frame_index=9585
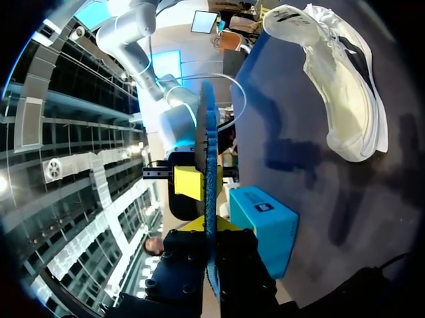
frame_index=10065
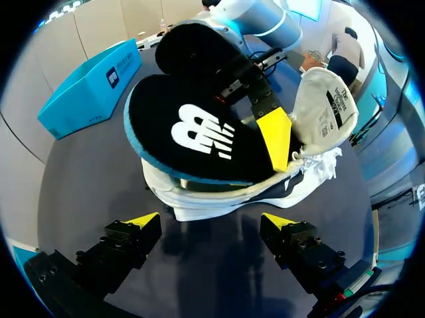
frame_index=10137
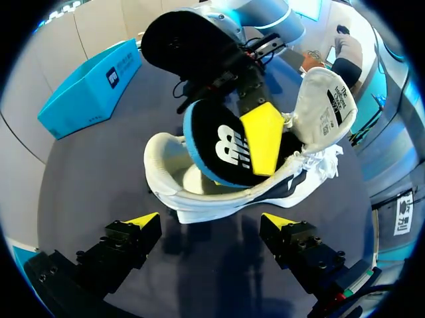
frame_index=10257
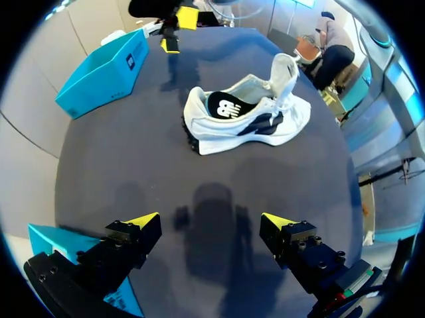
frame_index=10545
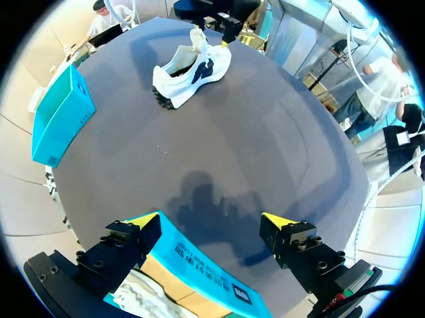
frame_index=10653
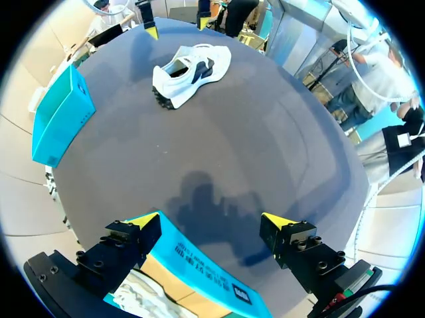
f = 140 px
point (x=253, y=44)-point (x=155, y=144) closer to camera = point (x=155, y=144)
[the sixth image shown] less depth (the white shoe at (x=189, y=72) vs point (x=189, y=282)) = point (x=189, y=282)
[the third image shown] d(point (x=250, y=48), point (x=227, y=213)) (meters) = 0.2
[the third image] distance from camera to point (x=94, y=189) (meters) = 0.2
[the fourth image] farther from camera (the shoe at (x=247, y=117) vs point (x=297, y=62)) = point (x=297, y=62)
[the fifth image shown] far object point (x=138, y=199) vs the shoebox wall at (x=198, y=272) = point (x=138, y=199)
